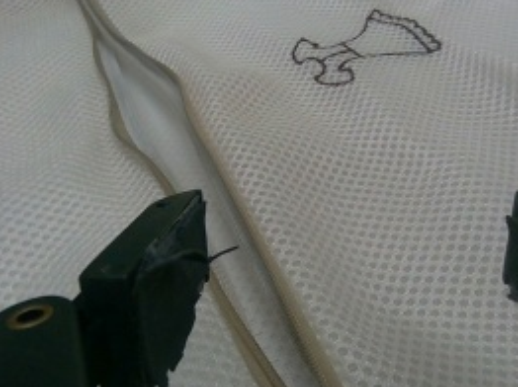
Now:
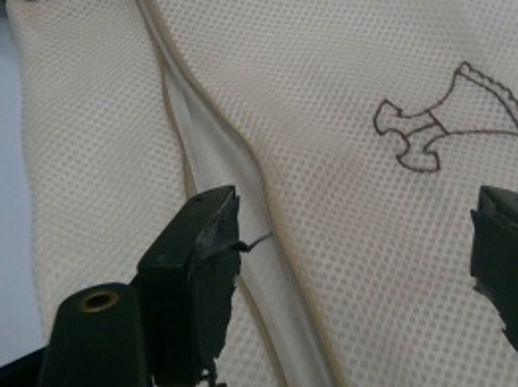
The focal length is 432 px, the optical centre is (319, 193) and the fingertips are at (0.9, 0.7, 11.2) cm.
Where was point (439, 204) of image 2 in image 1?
[356, 106]
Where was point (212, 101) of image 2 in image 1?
[140, 51]
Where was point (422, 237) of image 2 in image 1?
[341, 132]
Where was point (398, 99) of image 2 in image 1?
[314, 37]
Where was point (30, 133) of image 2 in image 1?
out of view
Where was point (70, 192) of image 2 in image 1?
out of view
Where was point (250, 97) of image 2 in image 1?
[176, 48]
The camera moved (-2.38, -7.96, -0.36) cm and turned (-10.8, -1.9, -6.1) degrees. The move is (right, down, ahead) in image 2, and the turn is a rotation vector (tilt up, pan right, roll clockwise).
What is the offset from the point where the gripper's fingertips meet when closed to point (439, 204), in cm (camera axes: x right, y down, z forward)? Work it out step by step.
Same point in image 1: (356, 106)
Lens distortion: small
With the camera's turn undone = (356, 106) rotated by (10.8, 1.9, 6.1) degrees = (387, 22)
Disparity in y = 22 − 204 = -182 px
Pixels from centre = 22 − 193 = -171 px
Depth = (focal length × move down − pixels from centre × move ahead) ÷ disparity = (432 × (-7.96) − (-171) × (-0.36)) ÷ (-182) = (-3438.72 − 61.56) ÷ (-182) = -3500.28 ÷ (-182) = 19.2 cm
Right of the camera = (x − centre x) × depth ÷ focal length = (439 − 319) × 19.2 ÷ 432 = 5.3 cm
Down from the camera = (y − centre y) × depth ÷ focal length = (204 − 193) × 19.2 ÷ 432 = 0.5 cm
Offset = (right, down, depth) − fingertips = (5.3, 0.5, 19.2) − (0.9, 0.7, 11.2) = (4.4, -0.2, 8.0) cm
Is that point where the fingertips would close? no
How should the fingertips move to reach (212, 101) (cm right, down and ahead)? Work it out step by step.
Same point in image 1: (140, 51)
Lens distortion: small
With the camera's turn undone = (140, 51) rotated by (10.8, 1.9, 6.1) degrees = (163, -63)
Disparity in y = -63 − 101 = -164 px
Pixels from centre = -63 − 193 = -256 px
Depth = (focal length × move down − pixels from centre × move ahead) ÷ disparity = (432 × (-7.96) − (-256) × (-0.36)) ÷ (-164) = (-3438.72 − 92.16) ÷ (-164) = -3530.88 ÷ (-164) = 21.5 cm
Right of the camera = (x − centre x) × depth ÷ focal length = (212 − 319) × 21.5 ÷ 432 = -5.3 cm
Down from the camera = (y − centre y) × depth ÷ focal length = (101 − 193) × 21.5 ÷ 432 = -4.6 cm
Offset = (right, down, depth) − fingertips = (-5.3, -4.6, 21.5) − (0.9, 0.7, 11.2) = (-6.2, -5.3, 10.3) cm
Is that point where the fingertips would close? no
